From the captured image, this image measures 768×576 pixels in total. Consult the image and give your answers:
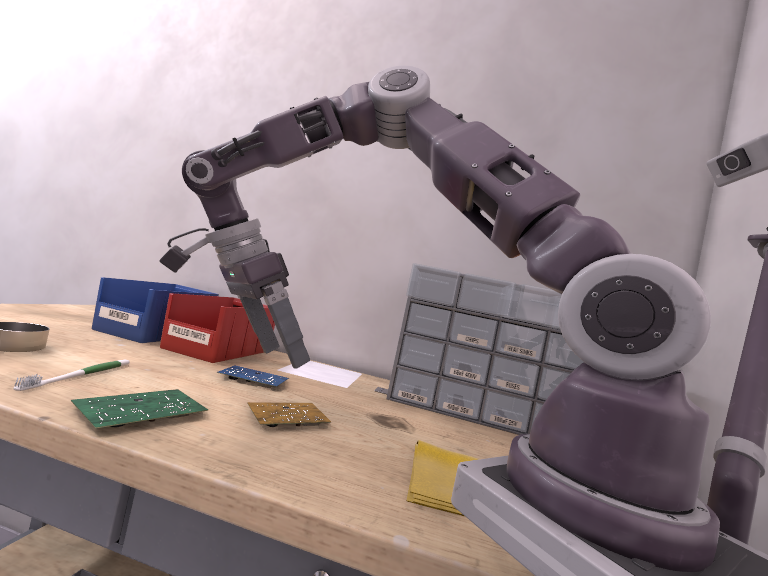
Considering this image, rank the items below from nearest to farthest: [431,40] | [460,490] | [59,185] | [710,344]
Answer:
1. [460,490]
2. [710,344]
3. [431,40]
4. [59,185]

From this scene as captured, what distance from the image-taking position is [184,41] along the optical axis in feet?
3.761

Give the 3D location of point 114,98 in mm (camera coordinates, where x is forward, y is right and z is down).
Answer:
(1182, -906, -637)

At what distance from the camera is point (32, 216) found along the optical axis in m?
1.214

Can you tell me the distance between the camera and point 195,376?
0.653 m

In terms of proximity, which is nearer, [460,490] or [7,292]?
[460,490]

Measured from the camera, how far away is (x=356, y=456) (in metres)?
0.473

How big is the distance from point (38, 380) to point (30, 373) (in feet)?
0.112

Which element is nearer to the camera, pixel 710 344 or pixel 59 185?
pixel 710 344

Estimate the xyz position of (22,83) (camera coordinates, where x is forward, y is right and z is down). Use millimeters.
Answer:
(1257, -1292, -731)

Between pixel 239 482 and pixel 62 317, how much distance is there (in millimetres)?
841

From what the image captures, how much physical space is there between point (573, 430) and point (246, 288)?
38.5cm

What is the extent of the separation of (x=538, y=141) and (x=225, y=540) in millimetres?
1044

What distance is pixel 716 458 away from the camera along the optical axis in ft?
0.985

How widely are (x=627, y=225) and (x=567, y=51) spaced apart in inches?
19.23

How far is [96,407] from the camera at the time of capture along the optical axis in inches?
17.06

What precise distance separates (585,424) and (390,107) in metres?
0.355

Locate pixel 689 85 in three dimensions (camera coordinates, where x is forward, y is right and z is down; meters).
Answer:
(0.875, 0.760, -0.503)

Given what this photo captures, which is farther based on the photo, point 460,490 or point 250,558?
point 250,558

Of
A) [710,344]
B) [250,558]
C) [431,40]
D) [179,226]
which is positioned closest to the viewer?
[250,558]

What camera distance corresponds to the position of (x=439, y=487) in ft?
1.400

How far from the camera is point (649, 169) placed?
879mm

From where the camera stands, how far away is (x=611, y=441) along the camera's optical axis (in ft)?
0.714
